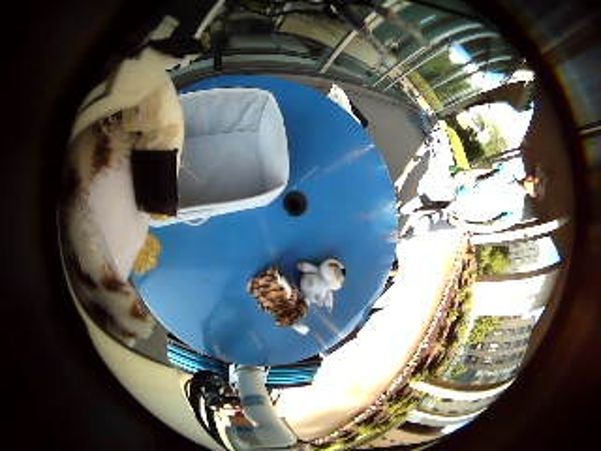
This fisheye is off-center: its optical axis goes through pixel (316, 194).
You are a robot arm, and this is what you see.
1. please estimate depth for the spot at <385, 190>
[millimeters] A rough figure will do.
614
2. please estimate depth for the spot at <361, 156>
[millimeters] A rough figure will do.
561
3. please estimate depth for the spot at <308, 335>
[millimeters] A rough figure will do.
360
